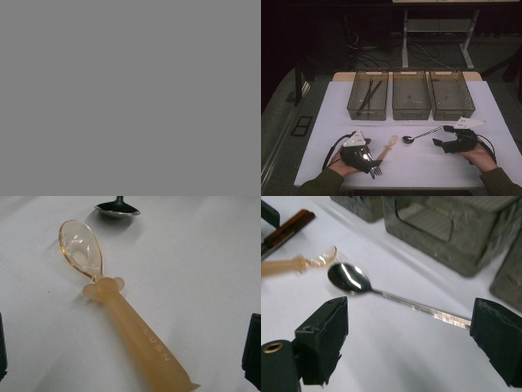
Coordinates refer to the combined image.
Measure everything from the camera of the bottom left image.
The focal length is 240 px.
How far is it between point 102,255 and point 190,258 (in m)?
0.068

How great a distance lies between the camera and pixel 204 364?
138mm

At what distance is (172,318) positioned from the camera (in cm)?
15.4

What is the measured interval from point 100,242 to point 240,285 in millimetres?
106

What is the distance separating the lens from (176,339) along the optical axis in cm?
14.4

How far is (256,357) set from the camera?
0.271 ft

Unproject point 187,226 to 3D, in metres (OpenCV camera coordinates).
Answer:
(0.048, -0.059, 0.220)

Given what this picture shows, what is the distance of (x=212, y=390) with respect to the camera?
130 millimetres

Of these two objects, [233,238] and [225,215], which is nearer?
[233,238]

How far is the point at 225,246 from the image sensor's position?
0.214 m

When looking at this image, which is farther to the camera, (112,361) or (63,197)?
(63,197)

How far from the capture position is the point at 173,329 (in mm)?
148

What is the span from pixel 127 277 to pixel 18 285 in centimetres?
7.1

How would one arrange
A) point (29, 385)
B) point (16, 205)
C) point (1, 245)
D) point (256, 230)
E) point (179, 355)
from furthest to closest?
1. point (256, 230)
2. point (16, 205)
3. point (1, 245)
4. point (179, 355)
5. point (29, 385)

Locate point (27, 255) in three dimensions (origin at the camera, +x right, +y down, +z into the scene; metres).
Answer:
(-0.070, -0.026, 0.159)

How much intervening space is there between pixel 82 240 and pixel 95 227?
0.019 meters

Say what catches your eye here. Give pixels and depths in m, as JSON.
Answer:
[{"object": "plastic spoon", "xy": [128, 334], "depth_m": 0.123}]

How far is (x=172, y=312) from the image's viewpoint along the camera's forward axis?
0.513ft
